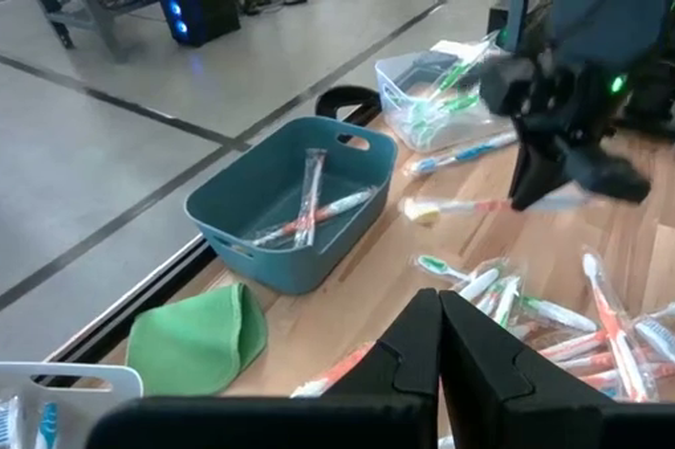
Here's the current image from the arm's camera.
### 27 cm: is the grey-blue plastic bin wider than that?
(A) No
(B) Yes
A

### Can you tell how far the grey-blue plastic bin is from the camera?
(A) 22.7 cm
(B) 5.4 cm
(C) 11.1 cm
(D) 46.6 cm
D

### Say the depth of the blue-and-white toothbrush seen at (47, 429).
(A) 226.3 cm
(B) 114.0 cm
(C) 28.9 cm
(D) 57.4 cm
C

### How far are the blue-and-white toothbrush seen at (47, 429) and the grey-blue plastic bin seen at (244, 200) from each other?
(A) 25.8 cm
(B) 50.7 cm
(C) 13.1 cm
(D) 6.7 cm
A

